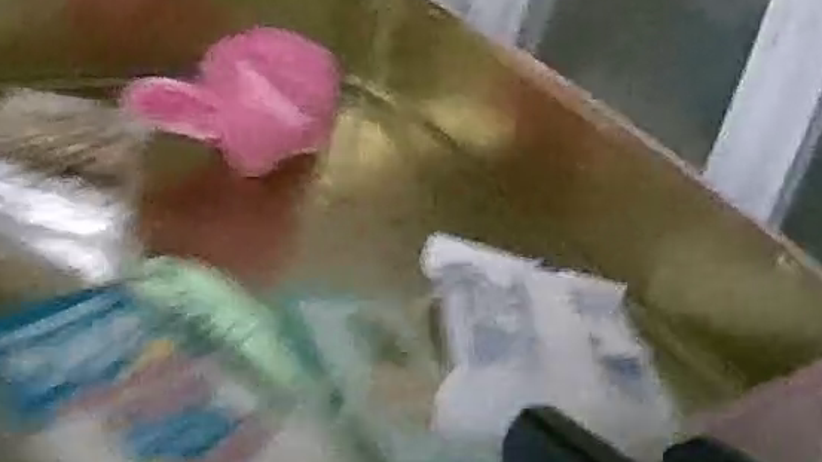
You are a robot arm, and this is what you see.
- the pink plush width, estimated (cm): 7.1
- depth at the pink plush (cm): 43.3
